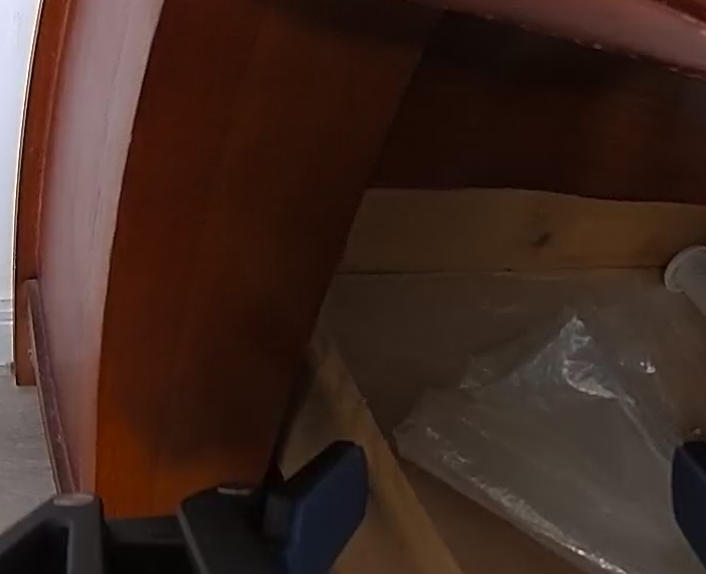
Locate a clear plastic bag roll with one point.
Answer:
(563, 437)

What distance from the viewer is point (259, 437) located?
6.88 inches

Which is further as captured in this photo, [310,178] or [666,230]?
[666,230]

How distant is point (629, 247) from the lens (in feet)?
1.28

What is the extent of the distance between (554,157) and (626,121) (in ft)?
0.06

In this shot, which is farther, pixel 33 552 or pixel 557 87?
pixel 557 87

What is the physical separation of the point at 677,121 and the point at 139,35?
12.6 centimetres

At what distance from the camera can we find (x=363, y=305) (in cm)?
30.9

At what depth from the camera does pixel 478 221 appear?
1.075 ft

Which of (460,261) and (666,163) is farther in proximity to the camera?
(460,261)

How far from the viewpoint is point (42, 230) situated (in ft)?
1.58

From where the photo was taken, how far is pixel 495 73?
13.5 centimetres

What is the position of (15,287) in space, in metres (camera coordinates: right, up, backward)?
(-0.271, -0.002, -0.554)

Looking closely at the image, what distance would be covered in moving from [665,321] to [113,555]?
34.4cm

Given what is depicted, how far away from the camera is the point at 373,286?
1.047 ft

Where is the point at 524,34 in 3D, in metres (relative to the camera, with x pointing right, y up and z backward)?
(0.030, 0.047, -0.130)

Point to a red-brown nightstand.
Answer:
(210, 135)

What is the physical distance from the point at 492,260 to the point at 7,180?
0.38 m

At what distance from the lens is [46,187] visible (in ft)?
1.50
